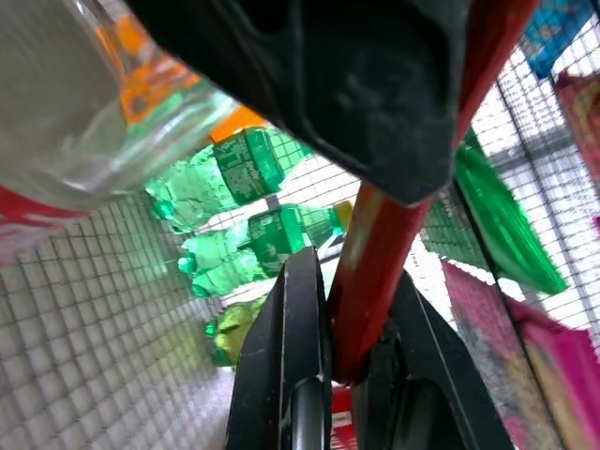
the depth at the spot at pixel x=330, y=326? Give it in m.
Approx. 0.07 m
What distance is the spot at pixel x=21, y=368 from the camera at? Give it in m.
Approx. 0.15 m
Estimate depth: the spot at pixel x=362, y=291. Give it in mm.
Approx. 58 mm
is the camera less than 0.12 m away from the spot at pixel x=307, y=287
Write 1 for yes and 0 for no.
1
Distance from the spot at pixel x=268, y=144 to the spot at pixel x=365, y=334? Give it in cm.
Approx. 27 cm
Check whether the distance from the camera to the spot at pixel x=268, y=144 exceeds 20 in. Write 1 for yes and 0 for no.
0
